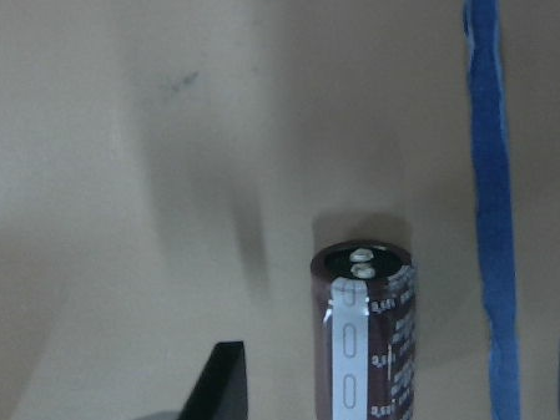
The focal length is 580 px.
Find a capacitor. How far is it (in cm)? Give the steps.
Location: (363, 279)
Edge pixels: (316, 343), (414, 343)
Span in pixels = 414 - 316 = 98 px
Real span ≈ 2.8 cm
Depth = focal length · real span / span in pixels = 580 · 2.8 / 98 = 16.6 cm
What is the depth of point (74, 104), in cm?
16.8
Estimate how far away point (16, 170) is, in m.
0.174
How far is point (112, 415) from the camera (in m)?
0.197
